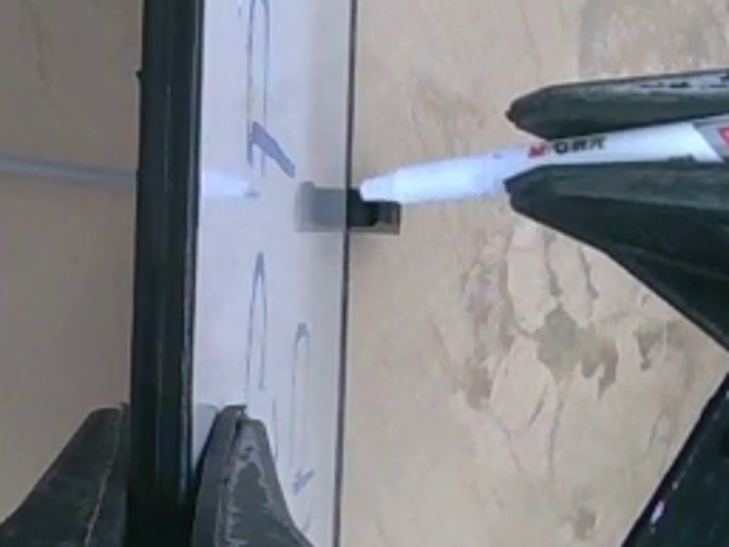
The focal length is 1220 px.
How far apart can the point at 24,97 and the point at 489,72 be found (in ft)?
0.632

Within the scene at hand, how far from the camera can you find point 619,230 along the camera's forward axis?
0.239 metres

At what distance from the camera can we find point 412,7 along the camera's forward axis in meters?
0.457

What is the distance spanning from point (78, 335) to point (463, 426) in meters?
0.163

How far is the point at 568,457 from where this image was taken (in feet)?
1.655

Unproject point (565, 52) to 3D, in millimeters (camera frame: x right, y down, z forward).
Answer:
(80, -90, 506)

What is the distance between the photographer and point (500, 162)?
240 mm

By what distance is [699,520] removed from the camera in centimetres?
54.4

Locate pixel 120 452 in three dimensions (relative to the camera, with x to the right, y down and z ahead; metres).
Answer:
(-0.025, 0.018, 0.123)

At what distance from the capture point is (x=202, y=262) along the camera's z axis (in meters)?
0.119

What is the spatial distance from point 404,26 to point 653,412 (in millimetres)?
202

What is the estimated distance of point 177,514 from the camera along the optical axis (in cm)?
11.6

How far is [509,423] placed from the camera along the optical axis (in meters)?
0.486

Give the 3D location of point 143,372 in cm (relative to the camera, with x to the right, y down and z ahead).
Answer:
(-2.1, 0.9, 11.5)

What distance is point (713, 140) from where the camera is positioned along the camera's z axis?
229mm

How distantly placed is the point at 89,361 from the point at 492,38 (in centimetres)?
20.8
